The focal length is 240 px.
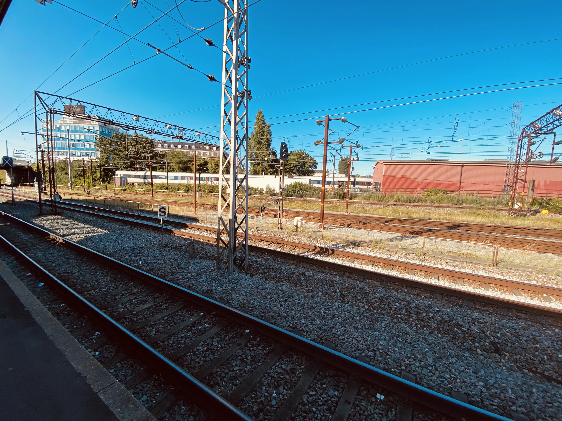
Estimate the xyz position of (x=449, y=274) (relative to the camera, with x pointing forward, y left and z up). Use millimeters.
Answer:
(7602, -5225, -1979)

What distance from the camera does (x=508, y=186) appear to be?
1353 inches

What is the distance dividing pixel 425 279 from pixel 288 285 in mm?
4192

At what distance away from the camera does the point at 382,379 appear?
323 cm

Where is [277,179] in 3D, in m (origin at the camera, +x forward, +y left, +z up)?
(43.91, 0.59, 5.55)

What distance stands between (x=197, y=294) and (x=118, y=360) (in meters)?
1.93

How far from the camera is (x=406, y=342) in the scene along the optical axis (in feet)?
14.1

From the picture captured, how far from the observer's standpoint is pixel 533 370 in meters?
3.79

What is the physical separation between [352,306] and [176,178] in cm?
5794

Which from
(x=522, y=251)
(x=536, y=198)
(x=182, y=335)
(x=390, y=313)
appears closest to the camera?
(x=182, y=335)

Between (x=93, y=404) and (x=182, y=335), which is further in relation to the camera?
(x=182, y=335)

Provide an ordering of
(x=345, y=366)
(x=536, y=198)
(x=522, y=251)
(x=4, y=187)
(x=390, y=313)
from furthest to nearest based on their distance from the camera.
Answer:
(x=4, y=187), (x=536, y=198), (x=522, y=251), (x=390, y=313), (x=345, y=366)

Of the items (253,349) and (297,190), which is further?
(297,190)

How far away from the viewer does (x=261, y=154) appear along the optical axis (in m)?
55.8

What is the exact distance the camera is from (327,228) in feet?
49.0

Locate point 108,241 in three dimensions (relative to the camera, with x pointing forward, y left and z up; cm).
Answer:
(1063, 749, -135)

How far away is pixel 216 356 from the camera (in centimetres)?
377

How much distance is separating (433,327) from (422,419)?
7.89ft

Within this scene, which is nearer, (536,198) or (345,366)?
(345,366)

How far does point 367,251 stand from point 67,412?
31.2 ft

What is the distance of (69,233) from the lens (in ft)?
39.8

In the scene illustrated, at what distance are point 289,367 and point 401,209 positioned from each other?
888 inches

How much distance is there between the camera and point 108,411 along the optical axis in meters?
2.73
